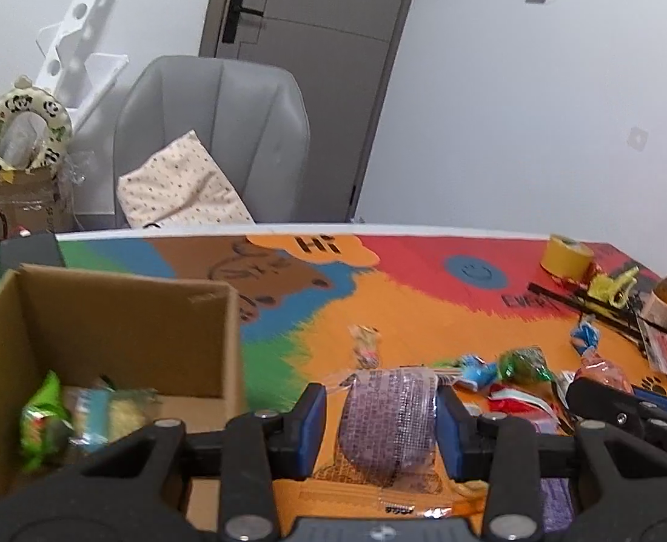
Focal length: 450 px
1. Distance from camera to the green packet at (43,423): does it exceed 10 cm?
Yep.
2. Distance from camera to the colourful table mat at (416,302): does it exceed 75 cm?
Nope.
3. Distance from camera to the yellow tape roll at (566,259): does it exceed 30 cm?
Yep.
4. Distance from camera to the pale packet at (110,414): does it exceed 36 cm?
Nope.
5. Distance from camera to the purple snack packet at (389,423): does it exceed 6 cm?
Yep.
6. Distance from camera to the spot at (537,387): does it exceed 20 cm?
Yep.
